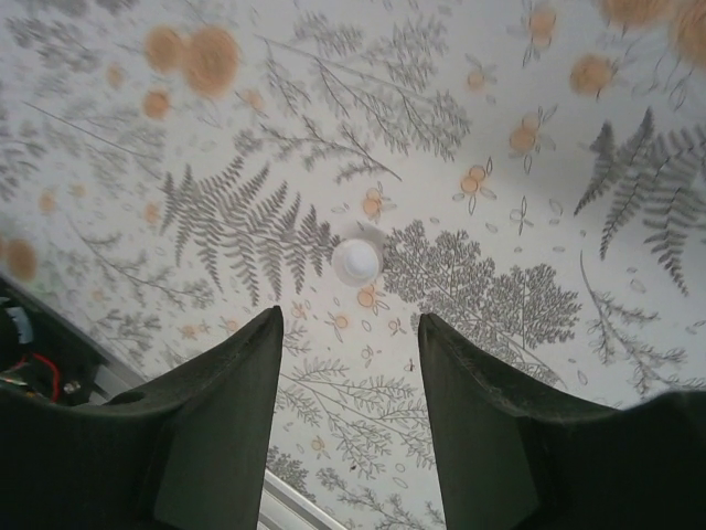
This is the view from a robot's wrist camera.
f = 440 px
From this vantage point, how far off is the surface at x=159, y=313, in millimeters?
348 mm.

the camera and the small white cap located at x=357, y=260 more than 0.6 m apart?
No.

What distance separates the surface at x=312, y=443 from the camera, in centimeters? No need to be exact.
32 cm.

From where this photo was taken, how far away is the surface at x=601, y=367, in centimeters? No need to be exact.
24 cm.

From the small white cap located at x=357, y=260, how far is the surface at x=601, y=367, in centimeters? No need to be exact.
15 cm.

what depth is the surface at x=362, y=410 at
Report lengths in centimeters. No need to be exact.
30 cm.

